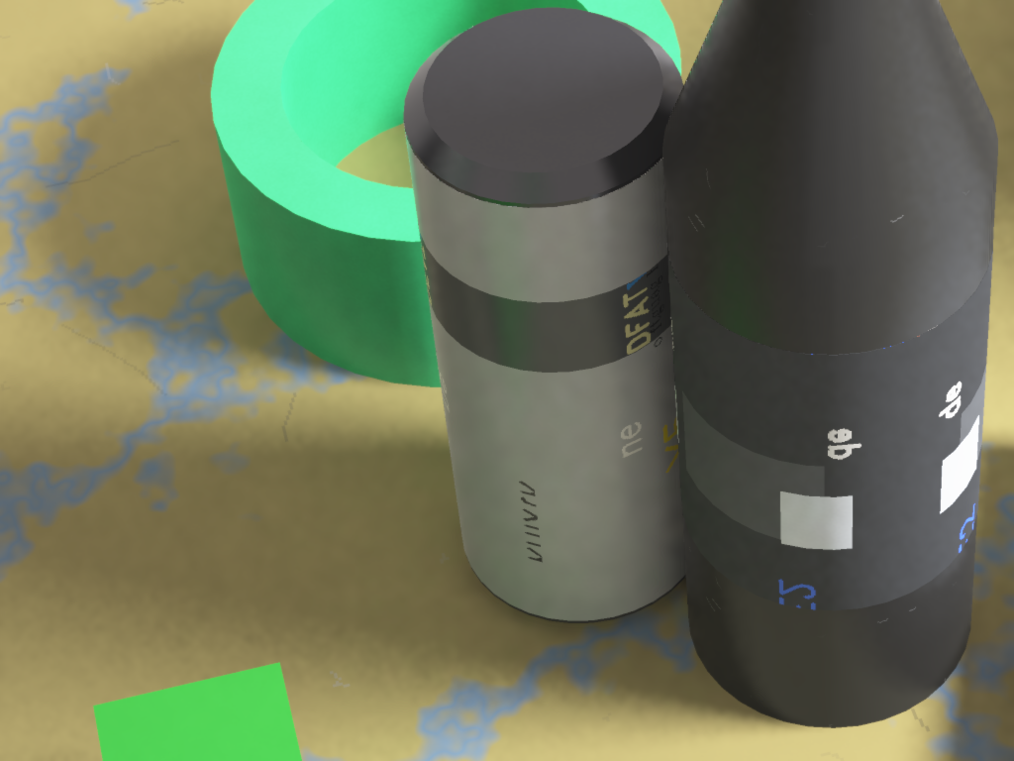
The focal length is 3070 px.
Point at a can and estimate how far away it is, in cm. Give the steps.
Location: (554, 305)
Edge pixels: (431, 315), (671, 314)
Span in pixels = √((671 - 431)² + (315 - 314)²) = 240 px
Physical span ≈ 4.7 cm
Depth = focal length · physical span / span in pixels = 3070 · 4.7 / 240 = 60.1 cm
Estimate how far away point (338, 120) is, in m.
0.749
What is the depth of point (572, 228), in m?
0.564
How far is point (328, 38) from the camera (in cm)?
73.0
